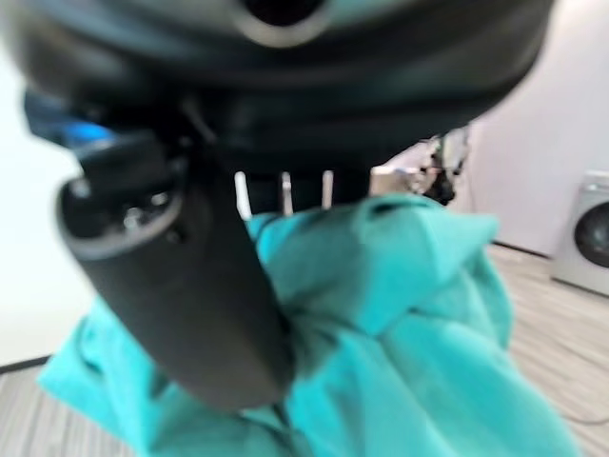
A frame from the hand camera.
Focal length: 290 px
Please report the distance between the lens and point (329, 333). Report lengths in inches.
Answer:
It's about 3.4 inches away.
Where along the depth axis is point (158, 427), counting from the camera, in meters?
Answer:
About 0.087 meters.
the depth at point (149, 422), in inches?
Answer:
3.4 inches or so.
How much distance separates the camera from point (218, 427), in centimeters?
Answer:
Approximately 9.4 centimeters.
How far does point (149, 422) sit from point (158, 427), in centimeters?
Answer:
I'd say 0.3 centimeters.
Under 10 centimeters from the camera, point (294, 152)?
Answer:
yes
